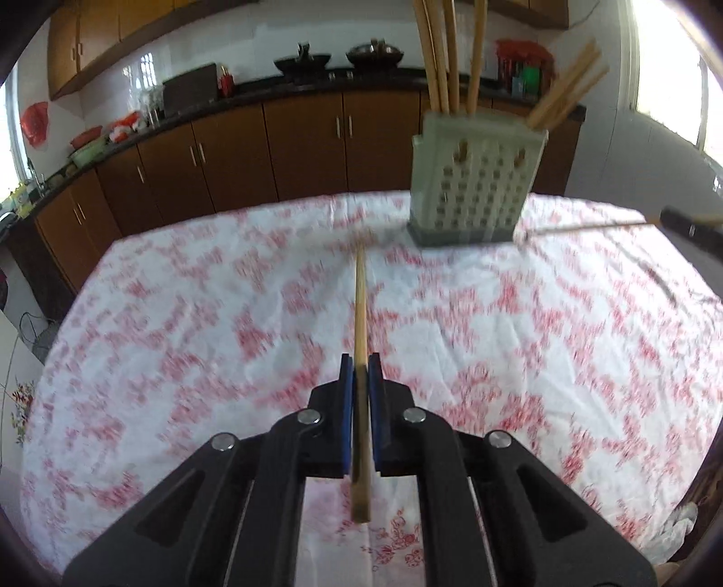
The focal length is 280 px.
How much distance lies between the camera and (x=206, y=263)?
0.918ft

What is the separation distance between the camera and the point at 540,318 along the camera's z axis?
213 mm

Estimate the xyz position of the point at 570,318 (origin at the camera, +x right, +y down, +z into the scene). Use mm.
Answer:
(202, 23, 210)

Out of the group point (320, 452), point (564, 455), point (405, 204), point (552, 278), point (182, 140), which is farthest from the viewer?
point (182, 140)

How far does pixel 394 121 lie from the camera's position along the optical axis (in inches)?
45.28

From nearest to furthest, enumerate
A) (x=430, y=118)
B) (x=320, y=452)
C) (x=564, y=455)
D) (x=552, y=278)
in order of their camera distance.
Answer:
(x=320, y=452) < (x=564, y=455) < (x=430, y=118) < (x=552, y=278)

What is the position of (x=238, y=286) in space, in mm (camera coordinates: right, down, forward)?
(-117, -8, 252)

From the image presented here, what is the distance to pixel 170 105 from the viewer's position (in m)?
1.185

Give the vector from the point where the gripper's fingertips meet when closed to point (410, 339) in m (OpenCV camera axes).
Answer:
(0.039, -0.001, 0.075)

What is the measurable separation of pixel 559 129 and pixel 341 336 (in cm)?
187.1

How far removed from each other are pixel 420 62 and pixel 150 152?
1708 millimetres

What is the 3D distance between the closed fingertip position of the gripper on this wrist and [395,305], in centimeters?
10.7

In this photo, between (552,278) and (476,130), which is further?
(552,278)

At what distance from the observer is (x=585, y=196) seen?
1.285m

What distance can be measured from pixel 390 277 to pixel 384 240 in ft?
0.198

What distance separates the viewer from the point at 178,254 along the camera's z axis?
11.71 inches

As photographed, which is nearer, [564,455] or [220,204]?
[564,455]

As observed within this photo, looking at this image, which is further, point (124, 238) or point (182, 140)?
point (124, 238)

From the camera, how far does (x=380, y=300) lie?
0.235 metres

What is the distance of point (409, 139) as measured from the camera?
122.5 centimetres

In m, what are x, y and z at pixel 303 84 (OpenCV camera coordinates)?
(-0.273, -1.014, 1.039)

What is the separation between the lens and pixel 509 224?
0.912 ft

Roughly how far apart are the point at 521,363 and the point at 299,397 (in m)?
0.165

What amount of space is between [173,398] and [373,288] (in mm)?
193

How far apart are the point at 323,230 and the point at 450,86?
0.683 ft

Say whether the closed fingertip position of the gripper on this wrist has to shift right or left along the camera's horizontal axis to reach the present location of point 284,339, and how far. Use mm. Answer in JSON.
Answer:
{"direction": "left", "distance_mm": 58}

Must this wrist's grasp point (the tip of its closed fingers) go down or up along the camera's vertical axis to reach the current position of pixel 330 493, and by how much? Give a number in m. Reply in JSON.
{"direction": "down", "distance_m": 0.079}
